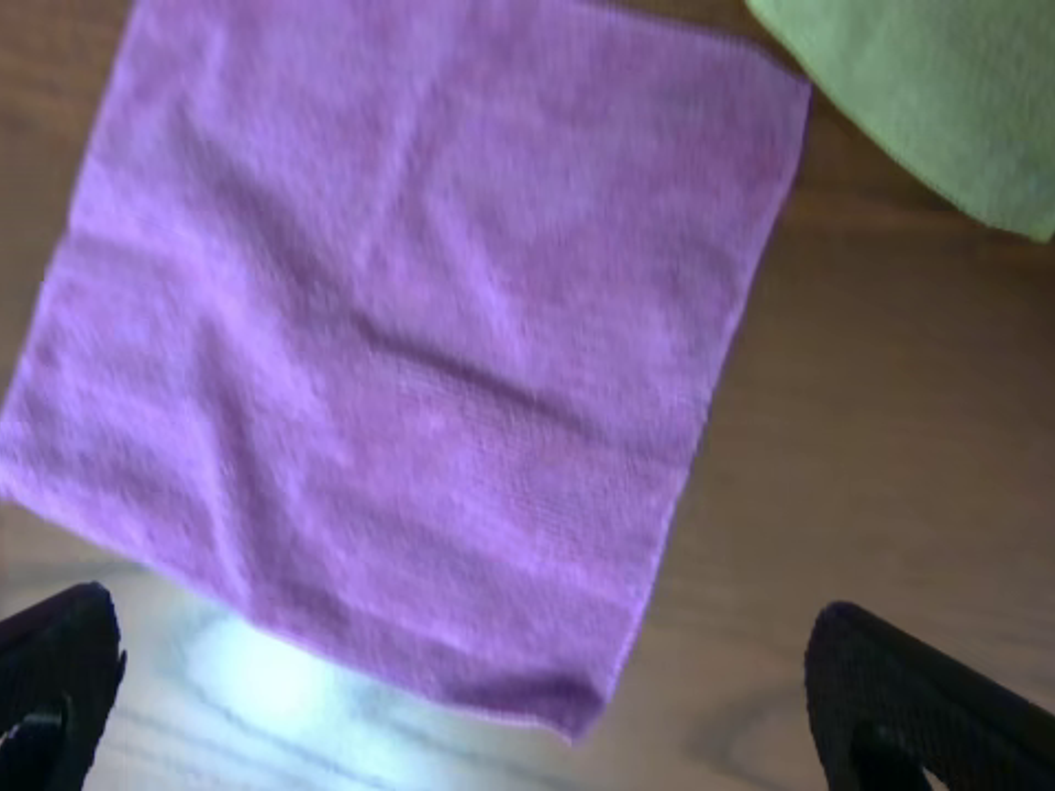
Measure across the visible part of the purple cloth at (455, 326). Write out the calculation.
True span: about 29.0 cm
Edges: (76, 200), (705, 410)
Span in pixels = sqrt((705 - 76)^2 + (410 - 200)^2) = 663 px
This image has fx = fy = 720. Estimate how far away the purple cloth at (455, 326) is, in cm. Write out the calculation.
Depth = focal length * true span / span in pixels = 720 * 29.0 / 663 = 31.5 cm
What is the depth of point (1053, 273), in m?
0.273
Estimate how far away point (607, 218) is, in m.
0.293
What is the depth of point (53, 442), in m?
0.320
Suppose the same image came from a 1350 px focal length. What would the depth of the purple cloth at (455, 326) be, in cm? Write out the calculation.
Depth = focal length * true span / span in pixels = 1350 * 29.0 / 663 = 59.0 cm
